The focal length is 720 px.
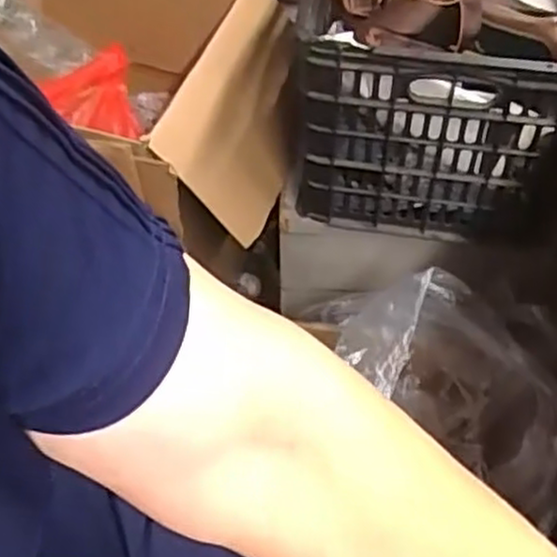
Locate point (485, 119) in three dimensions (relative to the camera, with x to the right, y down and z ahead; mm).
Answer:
(225, -173, 764)

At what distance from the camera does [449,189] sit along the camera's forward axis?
2.811 feet

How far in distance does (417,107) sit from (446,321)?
0.899 ft

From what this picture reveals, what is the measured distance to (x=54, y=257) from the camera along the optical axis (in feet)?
0.70

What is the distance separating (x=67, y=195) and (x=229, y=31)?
33.48 inches

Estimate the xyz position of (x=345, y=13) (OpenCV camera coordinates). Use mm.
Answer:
(75, -296, 785)

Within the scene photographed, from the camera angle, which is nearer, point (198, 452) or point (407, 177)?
point (198, 452)

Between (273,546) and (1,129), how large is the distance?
18.4 cm

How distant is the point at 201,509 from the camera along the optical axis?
0.908ft

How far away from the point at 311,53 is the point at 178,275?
0.54 m

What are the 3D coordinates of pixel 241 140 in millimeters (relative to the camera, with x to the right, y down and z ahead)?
(-50, -191, 990)

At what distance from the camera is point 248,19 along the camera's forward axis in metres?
1.01

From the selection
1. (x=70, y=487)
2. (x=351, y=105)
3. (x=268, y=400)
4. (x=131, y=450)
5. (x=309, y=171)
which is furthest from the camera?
(x=309, y=171)

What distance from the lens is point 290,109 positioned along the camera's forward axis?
98.1 cm

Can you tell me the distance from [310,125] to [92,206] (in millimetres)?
617

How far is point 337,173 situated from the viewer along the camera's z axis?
34.18 inches

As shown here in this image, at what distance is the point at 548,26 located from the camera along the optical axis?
2.486 feet

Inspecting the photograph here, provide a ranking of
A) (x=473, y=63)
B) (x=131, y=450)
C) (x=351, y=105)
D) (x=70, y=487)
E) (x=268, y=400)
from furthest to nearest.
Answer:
(x=351, y=105), (x=473, y=63), (x=70, y=487), (x=268, y=400), (x=131, y=450)

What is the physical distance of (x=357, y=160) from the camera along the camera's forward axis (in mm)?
836

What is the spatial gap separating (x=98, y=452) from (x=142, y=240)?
0.242 feet

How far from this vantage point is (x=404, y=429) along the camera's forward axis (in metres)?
0.31

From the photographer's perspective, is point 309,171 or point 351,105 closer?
point 351,105
